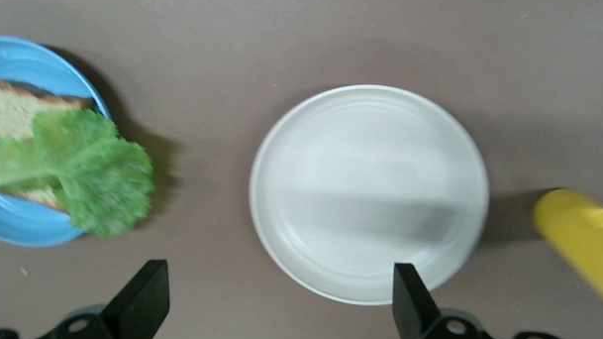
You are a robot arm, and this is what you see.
To fix the centring error on the blue plate at (21, 223), should the camera be rotated left or right?
A. left
B. right
A. left
Relative to the lettuce at (97, 173), does the gripper go away from or toward it when sliding slightly right in the camera's view?
A. toward
B. away from
B. away from
